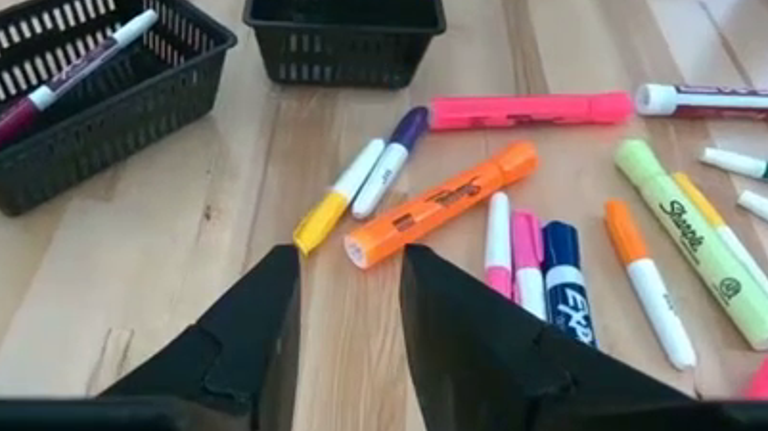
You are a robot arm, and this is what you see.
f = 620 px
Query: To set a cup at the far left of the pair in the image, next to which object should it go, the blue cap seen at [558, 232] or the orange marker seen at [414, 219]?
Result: The orange marker.
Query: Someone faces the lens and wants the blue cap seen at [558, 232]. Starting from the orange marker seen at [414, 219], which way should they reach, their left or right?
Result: Left.
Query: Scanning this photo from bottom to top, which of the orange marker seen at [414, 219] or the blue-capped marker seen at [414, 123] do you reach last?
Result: The blue-capped marker.
